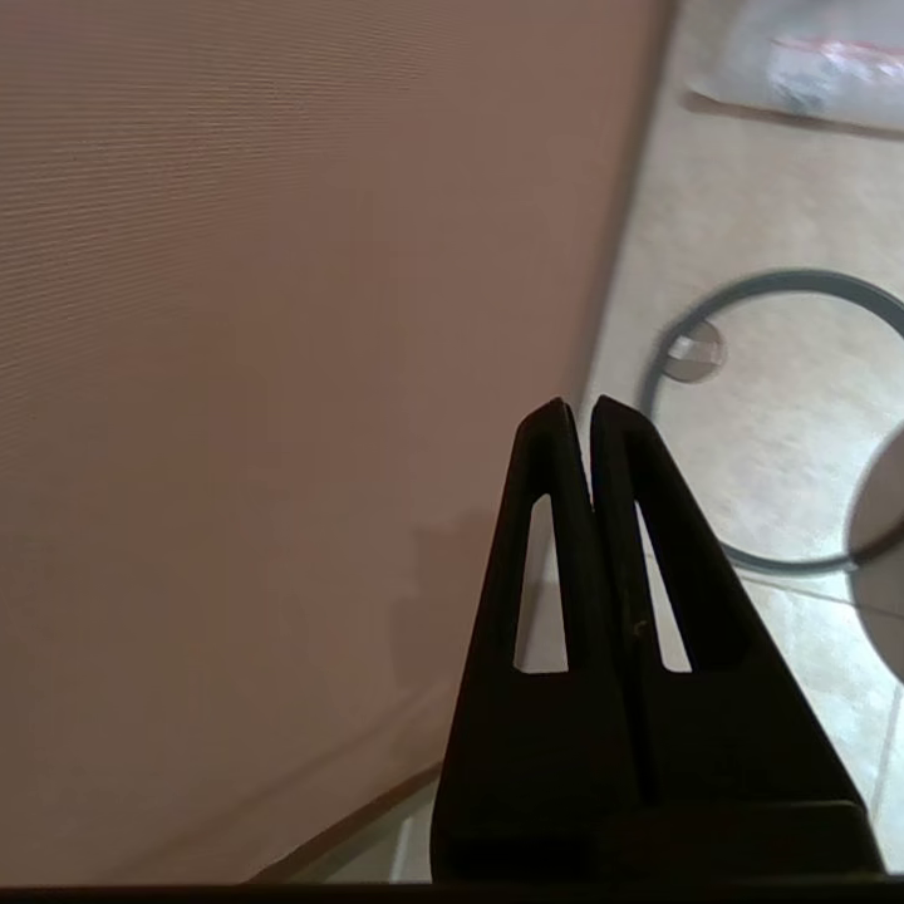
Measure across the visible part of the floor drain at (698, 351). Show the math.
True span ≈ 5.9 cm
Edge pixels: (672, 378), (718, 332)
Apparent span = √((718 − 672)² + (378 − 332)²) = 65 px
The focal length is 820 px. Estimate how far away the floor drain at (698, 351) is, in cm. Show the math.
Distance = focal length × true span / apparent span = 820 × 5.9 / 65 = 74.4 cm
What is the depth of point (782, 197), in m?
0.743
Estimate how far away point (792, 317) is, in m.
0.721
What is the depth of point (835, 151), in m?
0.738
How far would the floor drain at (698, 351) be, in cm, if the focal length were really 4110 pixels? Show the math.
Distance = focal length × true span / apparent span = 4110 × 5.9 / 65 = 373.1 cm
